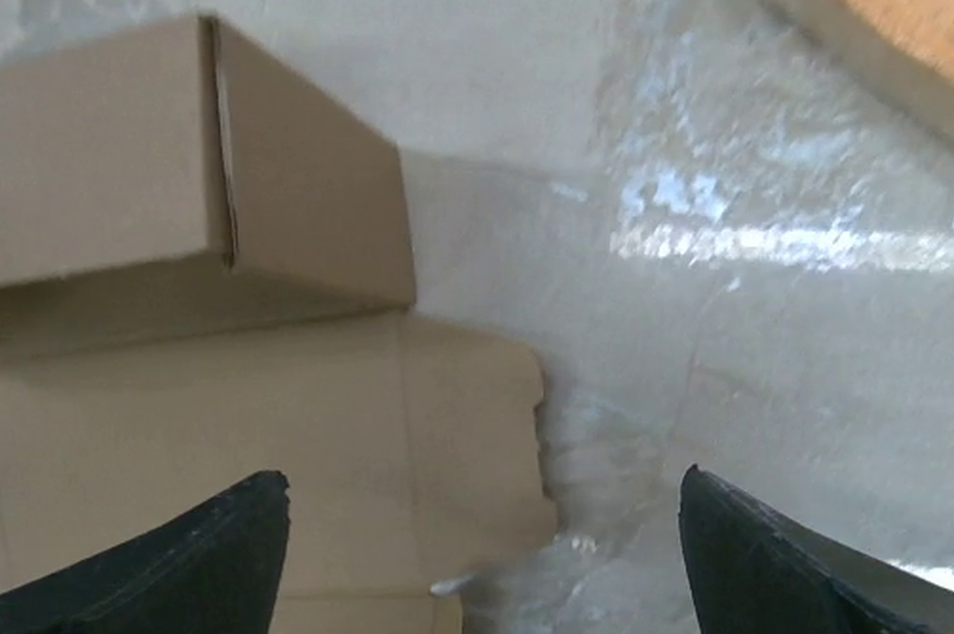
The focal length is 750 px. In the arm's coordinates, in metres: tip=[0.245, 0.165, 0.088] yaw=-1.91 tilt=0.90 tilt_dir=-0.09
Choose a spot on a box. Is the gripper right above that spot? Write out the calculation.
Box: pixel (141, 221)
Spot straight below the gripper: (561, 453)
Gap right in the picture ≈ -0.063 m
Gap up in the picture ≈ 0.052 m
Picture right, in the arm's axes = (cos(yaw), sin(yaw)) = (cos(-1.91), sin(-1.91)) = (-0.333, -0.943)
Picture up, in the arm's axes = (-sin(yaw), cos(yaw)) = (0.943, -0.333)
Move = gap right × picture right + gap up × picture up = -0.063 × (-0.333, -0.943) + 0.052 × (0.943, -0.333) = (0.070, 0.042) m
New position = tip + move = (0.245, 0.165) + (0.070, 0.042) = (0.315, 0.207) m
Length of the move = √(0.070² + 0.042²) = 0.082 m
Lined up (within 0.02 m)? 0.082 ≥ 0.02, so no
